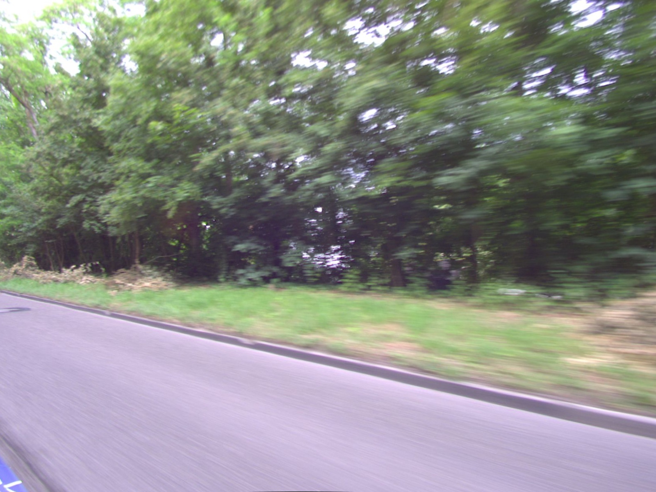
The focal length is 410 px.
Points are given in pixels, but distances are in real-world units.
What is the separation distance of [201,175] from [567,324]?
777cm

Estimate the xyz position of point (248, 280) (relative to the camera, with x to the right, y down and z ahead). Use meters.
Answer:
(-2.56, 1.08, 12.98)

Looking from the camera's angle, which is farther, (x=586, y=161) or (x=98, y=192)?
(x=98, y=192)

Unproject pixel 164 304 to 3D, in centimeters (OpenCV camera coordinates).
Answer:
(-369, 129, 901)

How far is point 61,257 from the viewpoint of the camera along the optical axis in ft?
71.5

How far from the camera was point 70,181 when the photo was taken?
18381 millimetres

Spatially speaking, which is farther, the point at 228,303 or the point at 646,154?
the point at 228,303

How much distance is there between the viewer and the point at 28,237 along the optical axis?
20.9 metres

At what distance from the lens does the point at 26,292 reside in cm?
1367

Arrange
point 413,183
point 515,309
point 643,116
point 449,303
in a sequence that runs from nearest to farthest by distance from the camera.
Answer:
point 643,116 → point 515,309 → point 449,303 → point 413,183

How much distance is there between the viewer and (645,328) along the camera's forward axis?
452 centimetres

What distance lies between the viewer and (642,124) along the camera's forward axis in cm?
656

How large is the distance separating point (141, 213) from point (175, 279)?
261 centimetres

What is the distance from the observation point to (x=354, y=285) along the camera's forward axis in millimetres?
11354

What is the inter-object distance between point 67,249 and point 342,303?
20.6 m

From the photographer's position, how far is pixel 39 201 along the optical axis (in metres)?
19.8

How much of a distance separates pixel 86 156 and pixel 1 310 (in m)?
7.51

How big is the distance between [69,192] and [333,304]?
13878mm

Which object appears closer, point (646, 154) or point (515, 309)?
point (646, 154)

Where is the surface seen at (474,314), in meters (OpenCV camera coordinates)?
(2.18, 1.00, 6.28)

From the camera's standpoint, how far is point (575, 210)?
23.0ft

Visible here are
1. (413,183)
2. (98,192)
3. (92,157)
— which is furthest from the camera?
(92,157)

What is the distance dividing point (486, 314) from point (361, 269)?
206 inches
